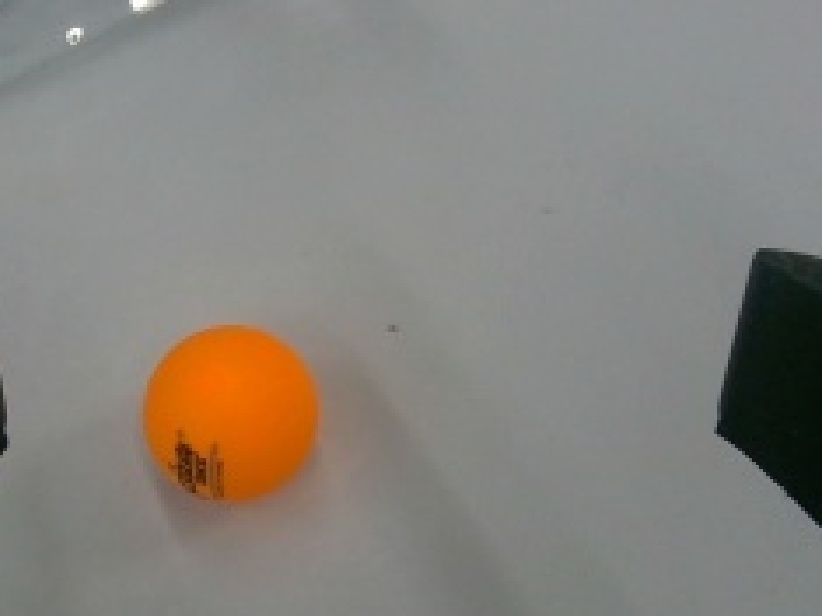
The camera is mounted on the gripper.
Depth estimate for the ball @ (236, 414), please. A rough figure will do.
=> 0.16 m.
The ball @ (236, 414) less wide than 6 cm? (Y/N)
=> Y.
